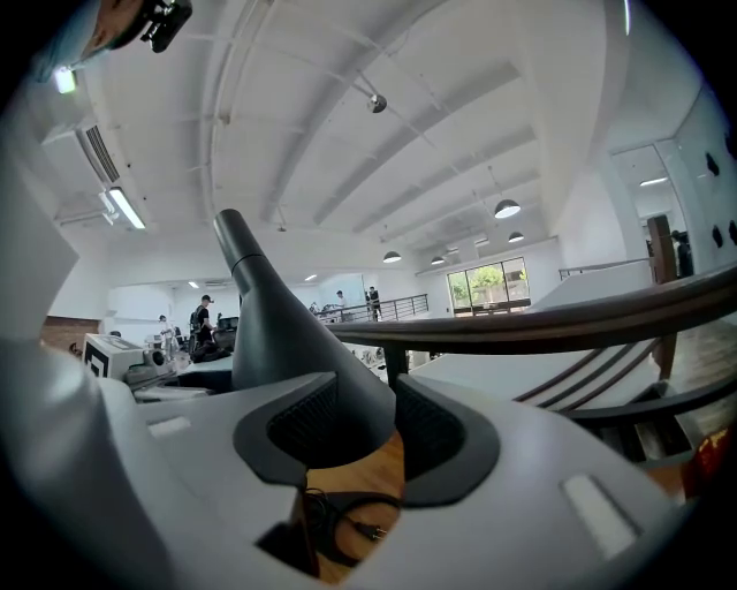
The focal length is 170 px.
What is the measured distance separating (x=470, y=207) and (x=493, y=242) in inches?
71.84

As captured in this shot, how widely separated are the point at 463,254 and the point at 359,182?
479.6 centimetres

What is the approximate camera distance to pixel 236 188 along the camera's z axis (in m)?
2.847

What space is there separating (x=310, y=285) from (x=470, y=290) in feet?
20.324

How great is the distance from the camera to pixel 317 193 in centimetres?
392.3

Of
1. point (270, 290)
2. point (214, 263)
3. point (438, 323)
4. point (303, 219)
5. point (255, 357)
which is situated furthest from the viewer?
point (303, 219)

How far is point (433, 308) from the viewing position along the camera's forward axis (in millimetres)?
6897

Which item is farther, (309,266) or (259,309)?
(309,266)

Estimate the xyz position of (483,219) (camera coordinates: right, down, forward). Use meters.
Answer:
(4.182, -2.476, 5.146)

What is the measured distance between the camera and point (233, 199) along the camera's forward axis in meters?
3.108

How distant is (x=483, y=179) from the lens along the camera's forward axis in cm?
348.0

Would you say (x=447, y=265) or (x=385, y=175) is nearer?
(x=385, y=175)

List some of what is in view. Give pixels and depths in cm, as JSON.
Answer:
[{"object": "cone", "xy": [288, 346], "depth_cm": 13.1}]

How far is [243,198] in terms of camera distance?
10.652 ft

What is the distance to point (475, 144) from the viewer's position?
2.625 m

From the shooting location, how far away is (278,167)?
9.184ft

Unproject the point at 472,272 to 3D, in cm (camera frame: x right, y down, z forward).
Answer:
(437.4, -70.2, 629.4)

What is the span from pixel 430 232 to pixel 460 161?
3071mm
